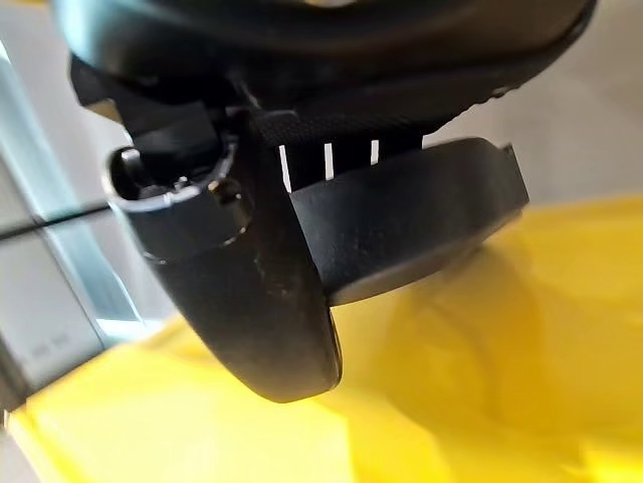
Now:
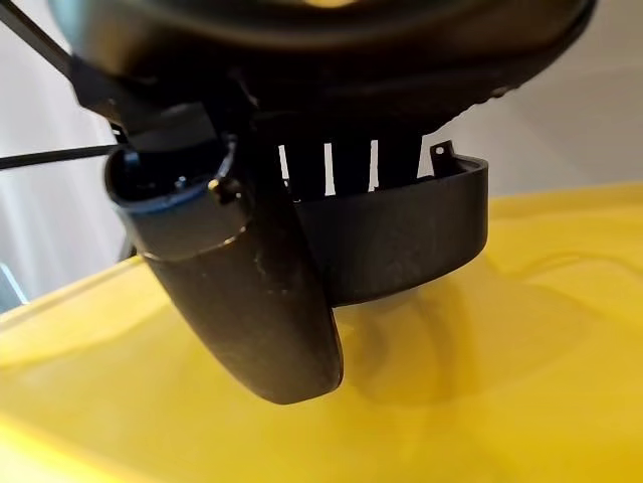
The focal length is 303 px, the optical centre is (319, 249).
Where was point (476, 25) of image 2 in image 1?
on the gripper
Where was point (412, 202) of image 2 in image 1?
moved
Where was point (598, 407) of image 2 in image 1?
out of view
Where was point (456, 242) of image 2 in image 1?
moved
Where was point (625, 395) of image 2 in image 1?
out of view
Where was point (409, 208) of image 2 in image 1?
moved
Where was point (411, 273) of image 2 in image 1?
moved
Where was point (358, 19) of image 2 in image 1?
on the gripper
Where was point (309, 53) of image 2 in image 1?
on the gripper
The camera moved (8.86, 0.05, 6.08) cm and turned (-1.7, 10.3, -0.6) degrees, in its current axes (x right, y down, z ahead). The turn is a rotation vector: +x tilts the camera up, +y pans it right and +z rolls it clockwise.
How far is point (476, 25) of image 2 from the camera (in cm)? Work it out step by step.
Match in image 1: it moves with the camera, so can't triangulate
Estimated depth ~ 4.5 cm
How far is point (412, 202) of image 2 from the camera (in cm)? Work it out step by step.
Match in image 1: it moved, so can't triangulate
Estimated depth ~ 8.1 cm
